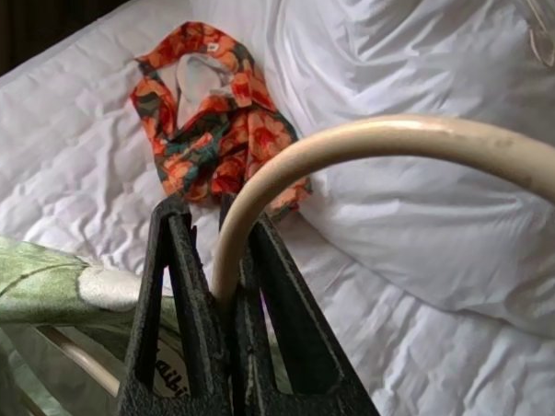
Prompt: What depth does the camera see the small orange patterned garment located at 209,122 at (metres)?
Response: 0.977 m.

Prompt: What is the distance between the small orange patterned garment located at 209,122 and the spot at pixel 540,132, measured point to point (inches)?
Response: 19.2 in.

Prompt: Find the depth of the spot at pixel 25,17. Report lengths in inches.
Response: 71.8 in.

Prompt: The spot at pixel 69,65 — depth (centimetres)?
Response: 109.6 cm.

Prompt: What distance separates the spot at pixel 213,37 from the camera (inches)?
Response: 43.9 in.

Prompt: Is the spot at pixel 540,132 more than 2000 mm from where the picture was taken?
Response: No.

